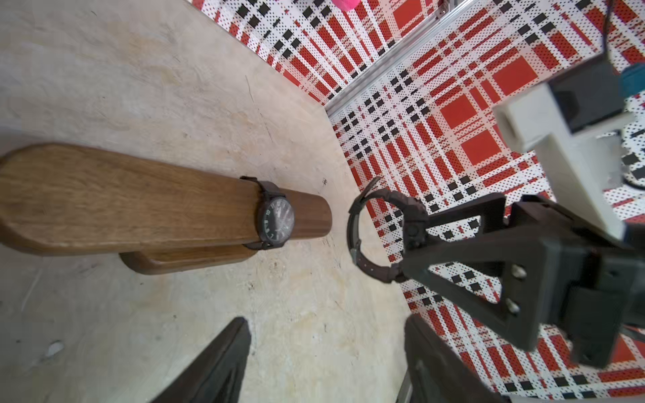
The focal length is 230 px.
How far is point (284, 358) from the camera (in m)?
0.245
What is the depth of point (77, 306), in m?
0.145
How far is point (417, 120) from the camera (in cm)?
70.4
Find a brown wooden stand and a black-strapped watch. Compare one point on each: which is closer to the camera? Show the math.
Brown wooden stand: at (86, 200), depth: about 10.4 cm
Black-strapped watch: at (274, 214), depth: about 19.4 cm
Comparison: 10.4 < 19.4
Closer: brown wooden stand
